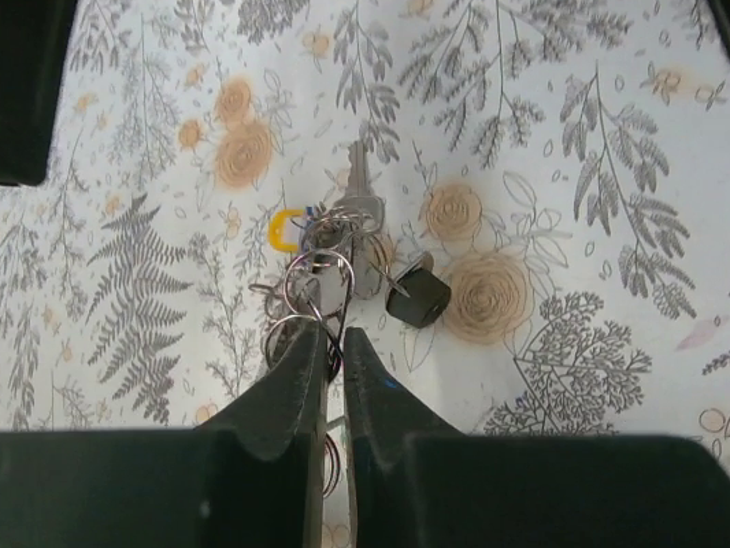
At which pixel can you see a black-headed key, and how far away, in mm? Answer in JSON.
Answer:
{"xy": [415, 299], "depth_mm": 215}

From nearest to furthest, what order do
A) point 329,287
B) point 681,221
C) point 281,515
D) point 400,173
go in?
point 281,515 < point 329,287 < point 681,221 < point 400,173

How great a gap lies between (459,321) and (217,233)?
0.16 m

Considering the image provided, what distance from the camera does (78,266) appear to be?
1.236ft

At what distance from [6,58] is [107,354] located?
0.27 metres

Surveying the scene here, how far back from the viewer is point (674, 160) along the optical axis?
0.21 meters

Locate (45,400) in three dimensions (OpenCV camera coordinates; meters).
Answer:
(-0.222, 0.088, 0.361)

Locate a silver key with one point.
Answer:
(355, 185)

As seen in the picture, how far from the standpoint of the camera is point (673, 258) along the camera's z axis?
199 mm

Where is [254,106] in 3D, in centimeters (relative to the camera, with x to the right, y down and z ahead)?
(-6.8, -10.3, 32.5)

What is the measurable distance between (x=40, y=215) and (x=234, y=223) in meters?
0.21

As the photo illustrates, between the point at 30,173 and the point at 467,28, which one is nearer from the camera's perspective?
the point at 30,173

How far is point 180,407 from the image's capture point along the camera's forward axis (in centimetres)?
29.8

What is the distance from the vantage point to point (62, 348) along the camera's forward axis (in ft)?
1.20

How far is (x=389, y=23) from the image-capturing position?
0.29 meters

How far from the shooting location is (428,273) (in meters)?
0.22

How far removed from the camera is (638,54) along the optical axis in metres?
0.22

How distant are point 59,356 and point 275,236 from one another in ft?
0.66
